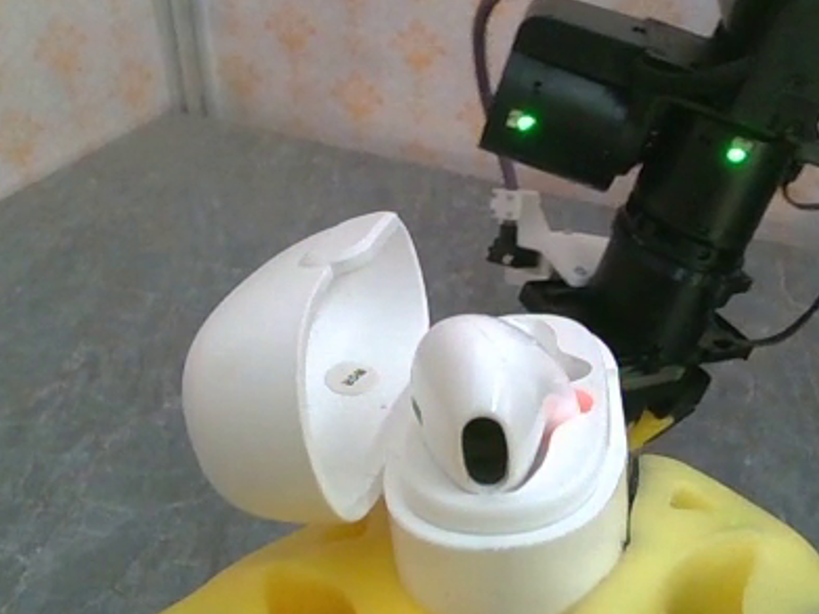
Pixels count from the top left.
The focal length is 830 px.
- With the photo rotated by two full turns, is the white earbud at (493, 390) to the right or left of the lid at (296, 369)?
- right
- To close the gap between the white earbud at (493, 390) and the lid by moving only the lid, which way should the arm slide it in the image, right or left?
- right
